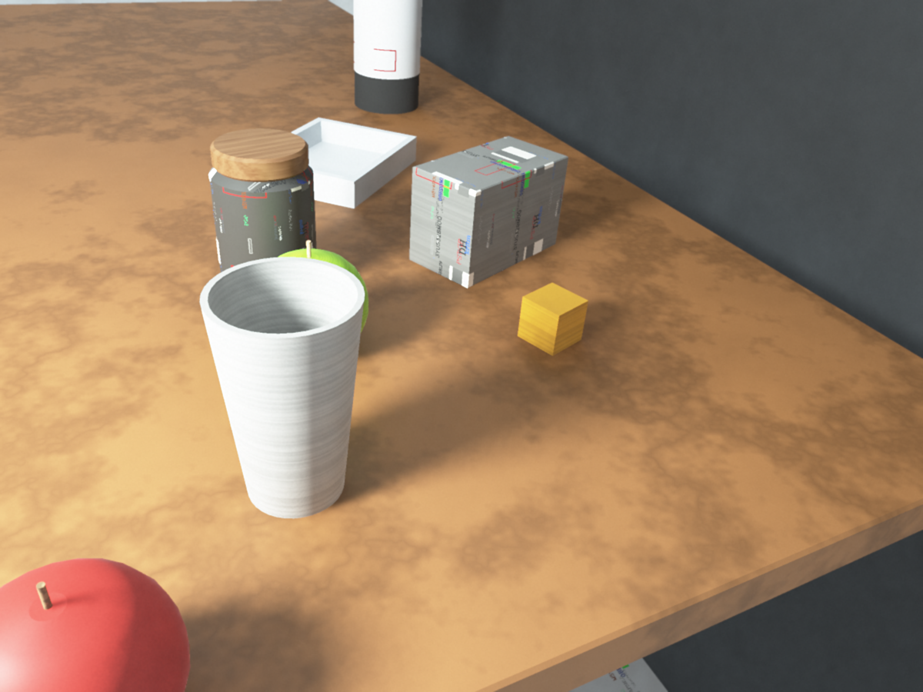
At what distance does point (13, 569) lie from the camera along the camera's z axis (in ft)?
1.096

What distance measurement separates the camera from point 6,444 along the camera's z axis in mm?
398

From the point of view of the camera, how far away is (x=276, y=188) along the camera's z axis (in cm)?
48.6

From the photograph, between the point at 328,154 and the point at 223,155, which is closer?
the point at 223,155

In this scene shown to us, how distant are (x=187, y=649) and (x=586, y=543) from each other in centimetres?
18.6

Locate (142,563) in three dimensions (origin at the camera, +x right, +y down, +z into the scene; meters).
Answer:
(-0.141, 0.096, 0.342)

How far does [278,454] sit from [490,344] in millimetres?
199

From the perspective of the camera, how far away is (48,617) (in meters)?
0.237

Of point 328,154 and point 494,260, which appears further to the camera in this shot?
point 328,154

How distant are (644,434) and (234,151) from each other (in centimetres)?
30.4

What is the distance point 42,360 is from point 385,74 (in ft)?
1.785

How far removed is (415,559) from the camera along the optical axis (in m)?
0.354

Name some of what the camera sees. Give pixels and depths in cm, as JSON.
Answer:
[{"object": "cup", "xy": [288, 375], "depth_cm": 31.3}, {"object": "tray", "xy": [352, 156], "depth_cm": 76.7}]

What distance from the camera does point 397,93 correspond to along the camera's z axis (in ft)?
2.909

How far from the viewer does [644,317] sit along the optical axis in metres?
0.551

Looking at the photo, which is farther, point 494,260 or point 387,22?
point 387,22

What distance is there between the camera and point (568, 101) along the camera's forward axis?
969 mm

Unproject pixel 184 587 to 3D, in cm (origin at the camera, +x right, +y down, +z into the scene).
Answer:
(-11.9, 10.4, 33.3)
